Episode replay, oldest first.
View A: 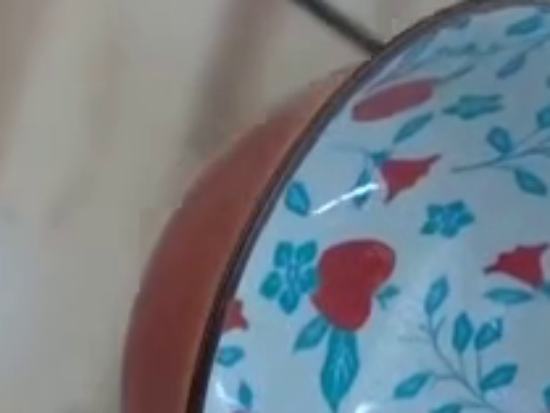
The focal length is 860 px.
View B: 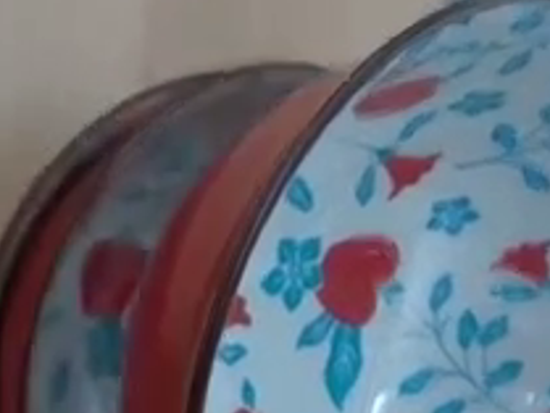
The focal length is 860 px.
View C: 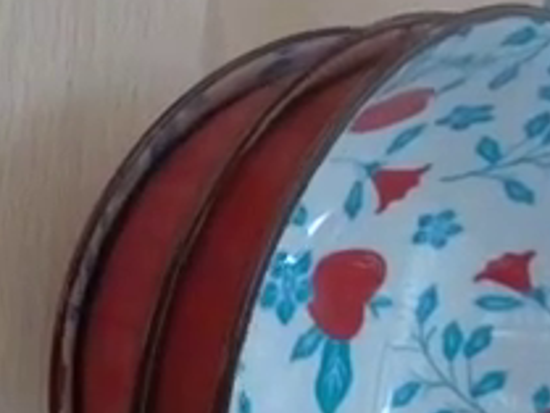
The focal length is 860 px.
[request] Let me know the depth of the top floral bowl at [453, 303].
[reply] about 18 centimetres
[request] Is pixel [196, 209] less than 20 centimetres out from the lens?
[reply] yes
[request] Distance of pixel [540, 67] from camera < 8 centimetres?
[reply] no
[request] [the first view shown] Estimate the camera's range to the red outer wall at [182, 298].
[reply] about 11 centimetres
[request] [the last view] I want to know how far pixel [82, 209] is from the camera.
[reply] about 19 centimetres
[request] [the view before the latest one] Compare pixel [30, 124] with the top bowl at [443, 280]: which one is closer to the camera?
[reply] the top bowl at [443, 280]
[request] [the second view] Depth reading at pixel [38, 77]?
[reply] about 21 centimetres
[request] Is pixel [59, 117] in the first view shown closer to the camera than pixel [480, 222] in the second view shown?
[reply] no
